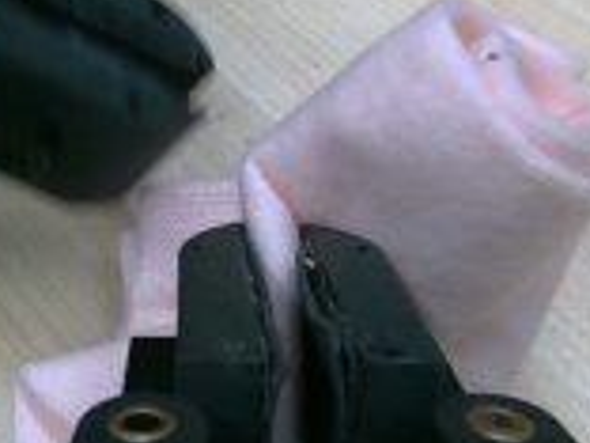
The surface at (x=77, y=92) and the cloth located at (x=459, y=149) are 49 millimeters apart.
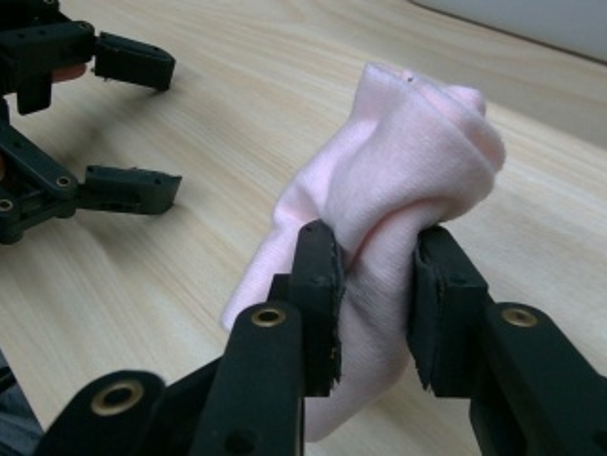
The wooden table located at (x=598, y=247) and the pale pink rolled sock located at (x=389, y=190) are 110 millimeters apart.
